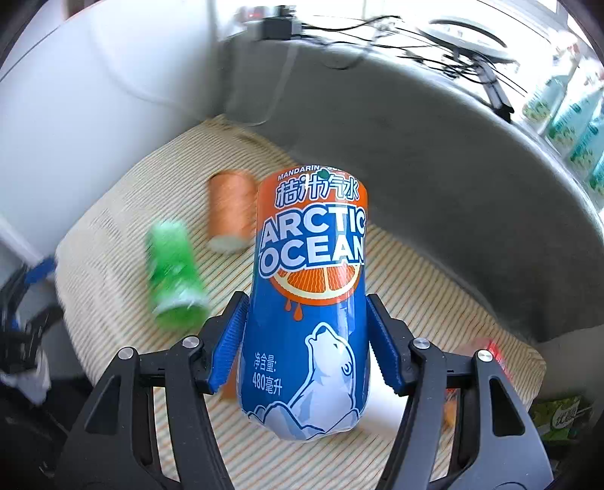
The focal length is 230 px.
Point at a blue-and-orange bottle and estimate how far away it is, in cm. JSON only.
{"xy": [302, 376], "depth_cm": 7.4}
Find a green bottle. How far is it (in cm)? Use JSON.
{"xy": [179, 298], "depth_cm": 18.5}
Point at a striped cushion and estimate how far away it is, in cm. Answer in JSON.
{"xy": [422, 291], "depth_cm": 25.6}
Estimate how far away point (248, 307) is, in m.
0.102
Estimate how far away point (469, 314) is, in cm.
23.4
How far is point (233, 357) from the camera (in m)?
0.086
